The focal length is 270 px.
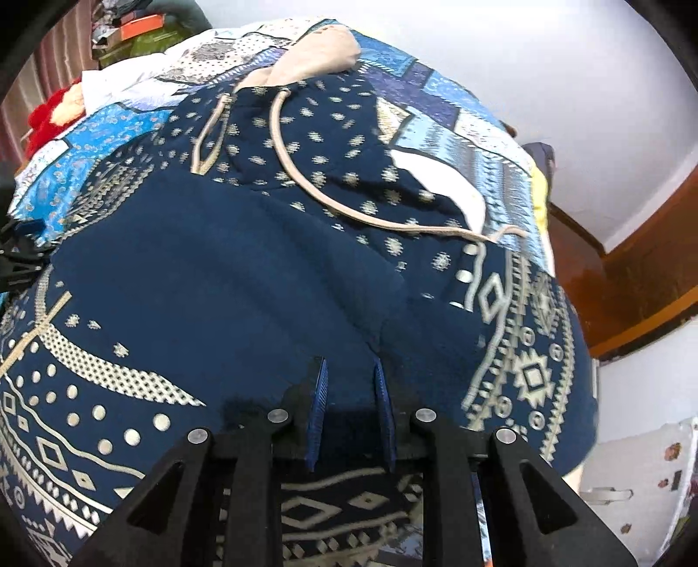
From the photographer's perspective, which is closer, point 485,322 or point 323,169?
point 485,322

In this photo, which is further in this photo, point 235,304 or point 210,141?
point 210,141

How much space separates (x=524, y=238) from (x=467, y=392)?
0.158 m

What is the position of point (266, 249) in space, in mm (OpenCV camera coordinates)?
(-47, -25, 141)

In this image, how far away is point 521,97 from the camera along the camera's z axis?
86.3 cm

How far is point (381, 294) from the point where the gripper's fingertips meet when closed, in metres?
0.039

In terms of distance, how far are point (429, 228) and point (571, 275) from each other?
1.602 metres

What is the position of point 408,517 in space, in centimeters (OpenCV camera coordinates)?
(2.4, 9.4, 8.2)

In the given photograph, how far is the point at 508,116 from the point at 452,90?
0.979 meters

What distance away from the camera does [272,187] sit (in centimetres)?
17.8

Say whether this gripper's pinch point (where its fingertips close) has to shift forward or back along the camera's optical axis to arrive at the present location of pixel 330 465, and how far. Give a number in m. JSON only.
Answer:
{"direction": "back", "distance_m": 0.035}

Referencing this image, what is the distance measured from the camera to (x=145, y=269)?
127 mm

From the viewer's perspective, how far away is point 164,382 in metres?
0.100

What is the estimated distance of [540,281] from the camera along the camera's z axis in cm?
15.6

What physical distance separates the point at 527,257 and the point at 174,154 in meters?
0.331

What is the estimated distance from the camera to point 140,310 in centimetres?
11.5

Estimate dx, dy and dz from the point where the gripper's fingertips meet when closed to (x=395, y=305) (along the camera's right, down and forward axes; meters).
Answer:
(0.021, -0.031, 0.002)

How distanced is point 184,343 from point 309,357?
0.209 ft

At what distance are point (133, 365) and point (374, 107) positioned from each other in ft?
0.878

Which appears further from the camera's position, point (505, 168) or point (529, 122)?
point (529, 122)

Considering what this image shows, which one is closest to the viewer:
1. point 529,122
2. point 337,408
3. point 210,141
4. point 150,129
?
point 337,408

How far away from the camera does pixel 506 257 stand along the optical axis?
0.486ft

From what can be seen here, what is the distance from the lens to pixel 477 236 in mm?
156

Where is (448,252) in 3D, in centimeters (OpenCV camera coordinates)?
(6.2, -2.7, 16.3)

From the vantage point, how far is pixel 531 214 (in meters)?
0.243

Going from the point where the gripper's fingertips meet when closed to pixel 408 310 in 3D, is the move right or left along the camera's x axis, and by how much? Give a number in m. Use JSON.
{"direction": "right", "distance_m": 0.027}

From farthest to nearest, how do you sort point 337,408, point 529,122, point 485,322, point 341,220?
point 529,122 → point 341,220 → point 485,322 → point 337,408
